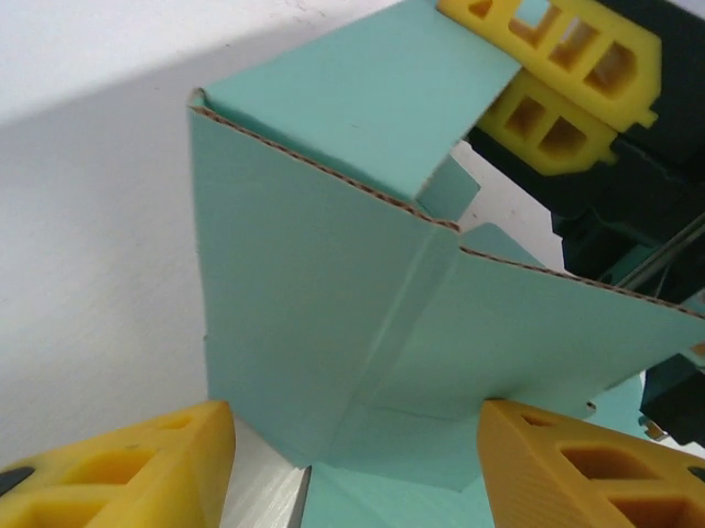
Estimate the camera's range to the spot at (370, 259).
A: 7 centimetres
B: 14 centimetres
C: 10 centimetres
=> A: 7 centimetres
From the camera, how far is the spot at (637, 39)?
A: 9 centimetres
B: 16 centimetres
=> A: 9 centimetres
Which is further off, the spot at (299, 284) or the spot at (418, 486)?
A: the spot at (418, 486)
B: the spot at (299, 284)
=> A: the spot at (418, 486)
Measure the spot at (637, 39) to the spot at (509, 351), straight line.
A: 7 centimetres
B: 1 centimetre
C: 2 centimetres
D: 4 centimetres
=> A: 7 centimetres
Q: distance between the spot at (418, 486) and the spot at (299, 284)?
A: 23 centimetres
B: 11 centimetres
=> B: 11 centimetres
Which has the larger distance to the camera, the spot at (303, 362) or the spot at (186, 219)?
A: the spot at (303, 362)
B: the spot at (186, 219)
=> B: the spot at (186, 219)
